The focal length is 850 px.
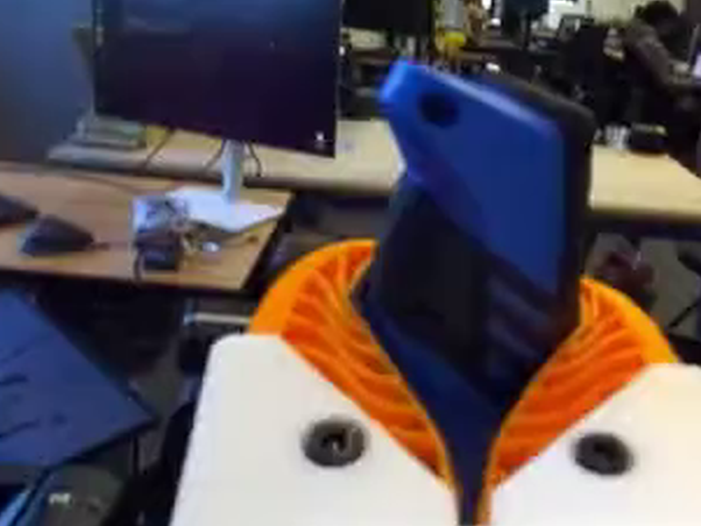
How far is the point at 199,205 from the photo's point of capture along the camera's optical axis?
5.488ft

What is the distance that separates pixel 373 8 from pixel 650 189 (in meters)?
2.262

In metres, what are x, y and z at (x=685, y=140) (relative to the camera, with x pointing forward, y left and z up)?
(5.190, -2.133, 0.777)

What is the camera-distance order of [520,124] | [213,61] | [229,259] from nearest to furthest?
[520,124]
[229,259]
[213,61]

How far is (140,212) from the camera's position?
5.162ft

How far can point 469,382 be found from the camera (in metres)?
0.168

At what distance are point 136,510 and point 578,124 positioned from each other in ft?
0.897

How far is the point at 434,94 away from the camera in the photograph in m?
0.162

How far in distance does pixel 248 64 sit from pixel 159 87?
0.226 m

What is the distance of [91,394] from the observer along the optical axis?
83.3 centimetres

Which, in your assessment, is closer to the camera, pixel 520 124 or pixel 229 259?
pixel 520 124

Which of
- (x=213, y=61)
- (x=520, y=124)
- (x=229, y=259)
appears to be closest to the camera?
(x=520, y=124)

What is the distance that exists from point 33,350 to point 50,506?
0.580 metres

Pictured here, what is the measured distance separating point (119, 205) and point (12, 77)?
1.743 m

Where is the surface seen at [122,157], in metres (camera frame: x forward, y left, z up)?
(2.078, 0.531, 0.253)

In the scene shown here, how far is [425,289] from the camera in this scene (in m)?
0.169

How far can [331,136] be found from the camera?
1.526m

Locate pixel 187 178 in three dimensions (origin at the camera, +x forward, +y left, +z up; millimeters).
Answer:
(1987, 365, 196)

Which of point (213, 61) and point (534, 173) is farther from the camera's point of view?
point (213, 61)

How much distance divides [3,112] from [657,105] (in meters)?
3.841

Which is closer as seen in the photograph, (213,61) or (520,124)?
(520,124)

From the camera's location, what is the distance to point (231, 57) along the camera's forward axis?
1589 millimetres

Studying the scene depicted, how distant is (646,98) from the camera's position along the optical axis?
5.284 m
